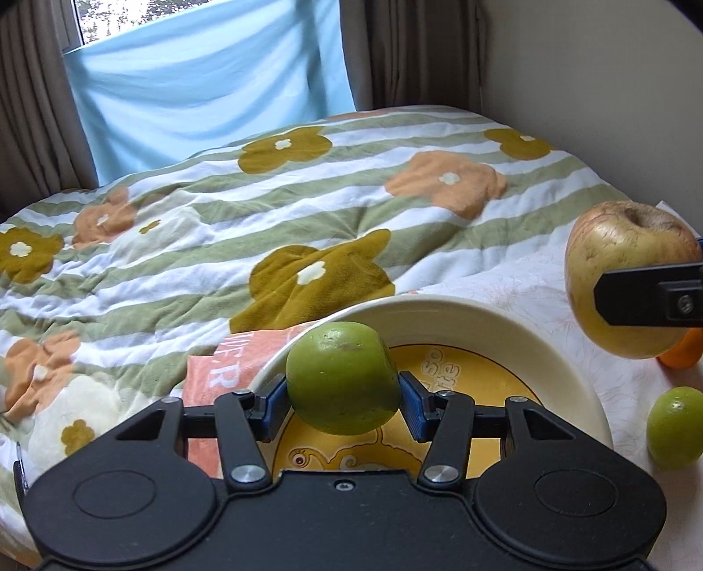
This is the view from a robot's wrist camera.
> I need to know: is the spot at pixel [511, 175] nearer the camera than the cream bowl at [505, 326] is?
no
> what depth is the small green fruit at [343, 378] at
It's 12.0cm away.
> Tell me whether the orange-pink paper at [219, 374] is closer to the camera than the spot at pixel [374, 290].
yes
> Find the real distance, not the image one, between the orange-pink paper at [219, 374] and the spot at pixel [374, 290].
~32.6cm
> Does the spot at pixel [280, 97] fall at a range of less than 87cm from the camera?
no
